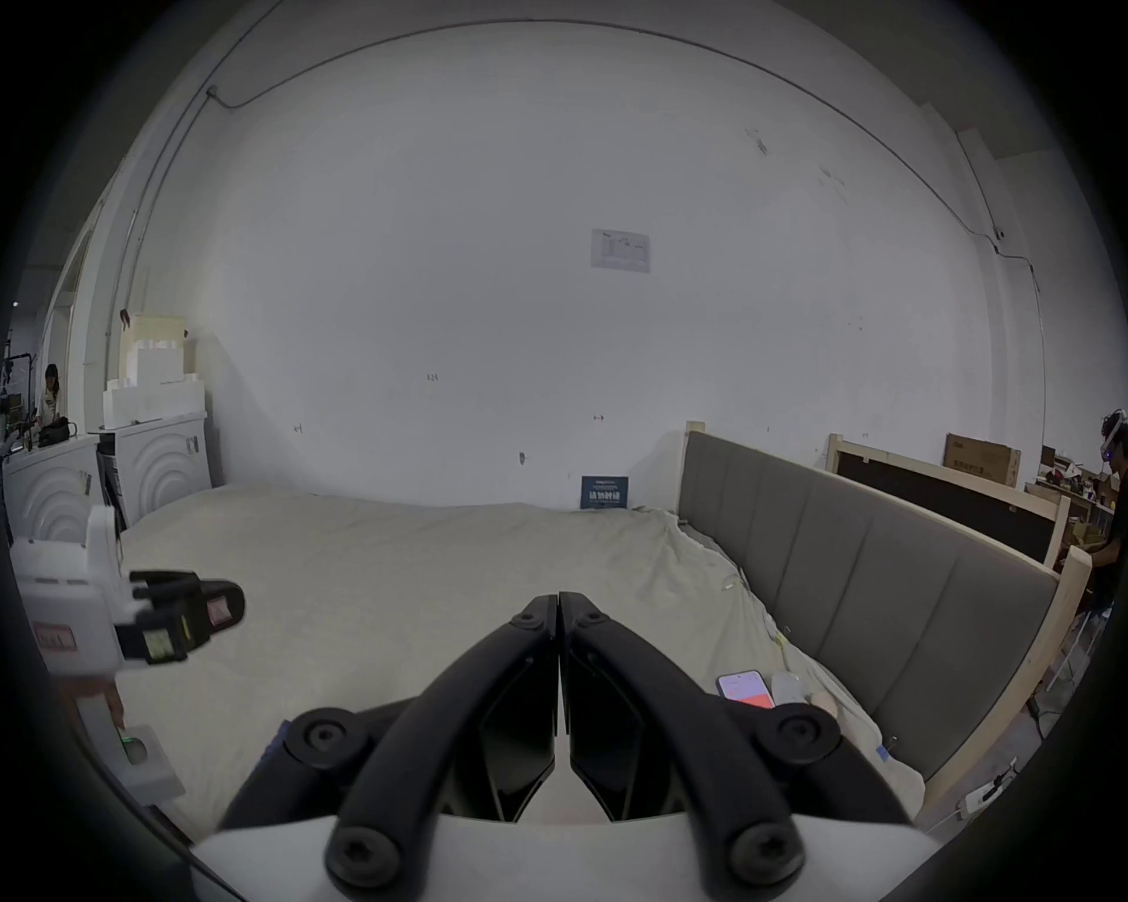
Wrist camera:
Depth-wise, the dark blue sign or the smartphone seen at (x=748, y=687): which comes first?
The smartphone
